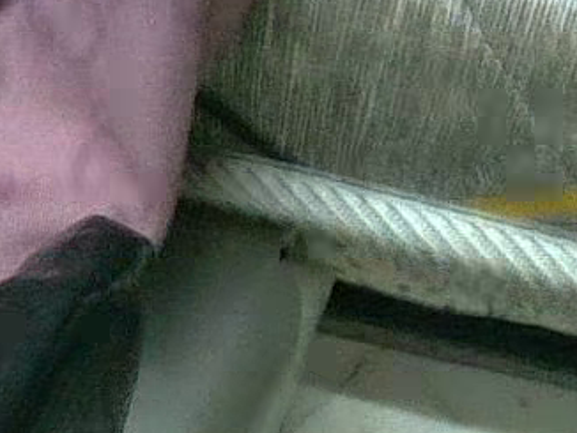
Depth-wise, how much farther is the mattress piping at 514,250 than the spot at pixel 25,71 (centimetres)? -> Approximately 4 cm.
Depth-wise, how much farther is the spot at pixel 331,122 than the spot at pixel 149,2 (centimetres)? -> Approximately 3 cm.
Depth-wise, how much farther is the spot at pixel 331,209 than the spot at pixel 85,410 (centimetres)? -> Approximately 9 cm.
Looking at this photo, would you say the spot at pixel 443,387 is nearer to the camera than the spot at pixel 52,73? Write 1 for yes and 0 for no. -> 0
